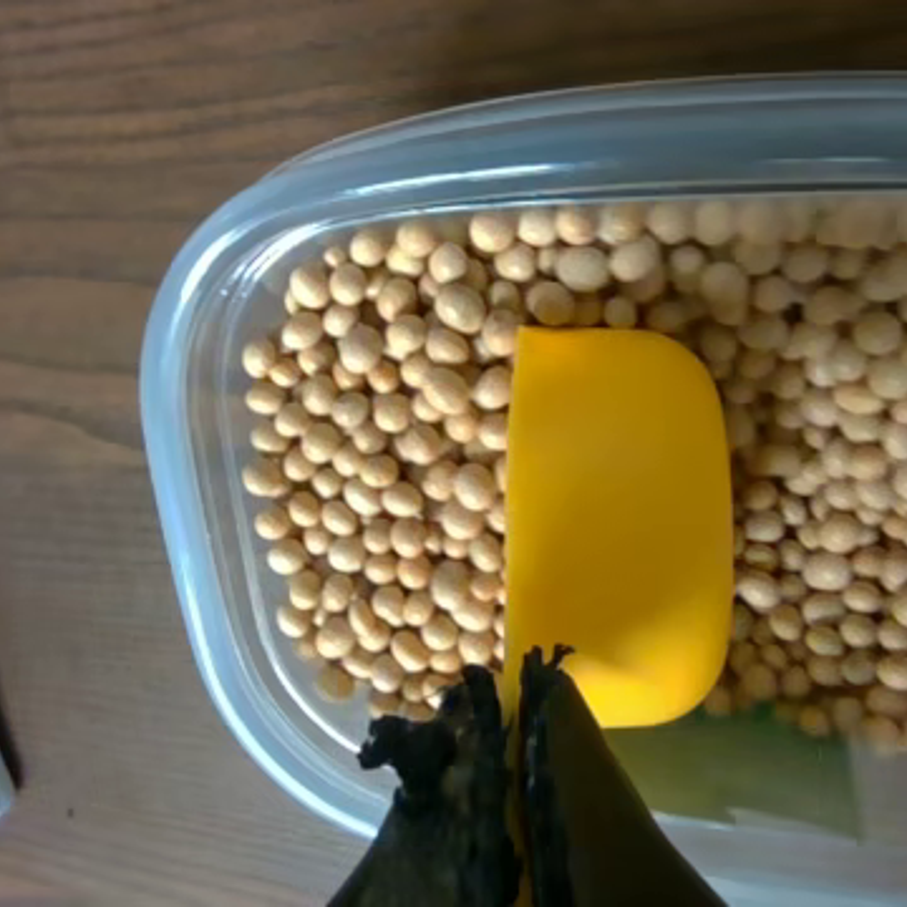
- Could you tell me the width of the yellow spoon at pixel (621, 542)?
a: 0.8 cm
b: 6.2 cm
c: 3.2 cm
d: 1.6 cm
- c
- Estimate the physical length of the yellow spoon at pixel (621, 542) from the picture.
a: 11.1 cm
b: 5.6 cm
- b
